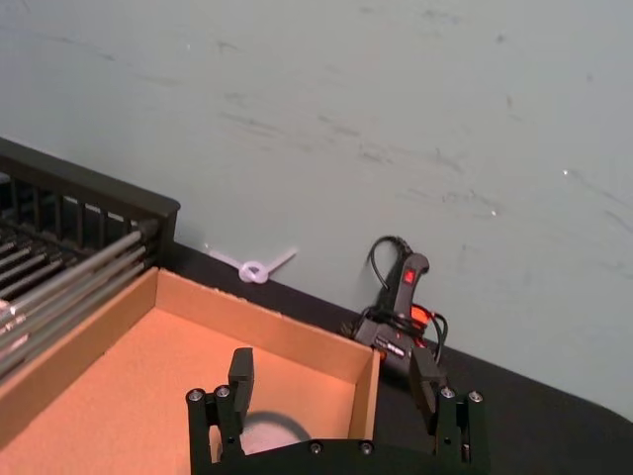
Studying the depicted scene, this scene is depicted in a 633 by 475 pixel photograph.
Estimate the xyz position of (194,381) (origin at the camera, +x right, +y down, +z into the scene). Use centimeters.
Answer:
(-9.2, 10.2, 28.6)

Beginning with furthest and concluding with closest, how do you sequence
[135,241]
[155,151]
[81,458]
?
[155,151] > [135,241] > [81,458]

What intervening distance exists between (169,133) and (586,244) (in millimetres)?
403

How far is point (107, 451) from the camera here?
0.742 ft

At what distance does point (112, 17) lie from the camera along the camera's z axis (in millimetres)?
371

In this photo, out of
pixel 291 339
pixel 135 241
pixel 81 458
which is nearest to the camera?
pixel 81 458

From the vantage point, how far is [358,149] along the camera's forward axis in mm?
350

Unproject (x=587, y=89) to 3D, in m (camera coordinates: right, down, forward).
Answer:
(0.200, -0.115, 0.287)

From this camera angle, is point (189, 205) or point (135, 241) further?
point (189, 205)

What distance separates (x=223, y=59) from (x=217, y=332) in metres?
0.246

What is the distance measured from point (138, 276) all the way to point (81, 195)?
0.280 feet

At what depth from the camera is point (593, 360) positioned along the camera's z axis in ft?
1.194

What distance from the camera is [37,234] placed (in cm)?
35.6

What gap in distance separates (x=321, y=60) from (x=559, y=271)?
0.909 feet

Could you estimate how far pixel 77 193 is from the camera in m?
0.326

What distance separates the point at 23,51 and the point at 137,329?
33.6cm

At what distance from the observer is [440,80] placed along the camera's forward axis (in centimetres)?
31.2

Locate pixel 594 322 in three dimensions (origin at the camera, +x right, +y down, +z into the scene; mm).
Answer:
(250, 71, 349)

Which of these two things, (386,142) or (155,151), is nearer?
(386,142)

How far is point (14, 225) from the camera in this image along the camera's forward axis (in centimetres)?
35.9

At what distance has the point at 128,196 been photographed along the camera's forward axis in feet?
1.067

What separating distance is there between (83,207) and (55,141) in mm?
170

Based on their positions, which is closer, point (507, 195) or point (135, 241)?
point (135, 241)
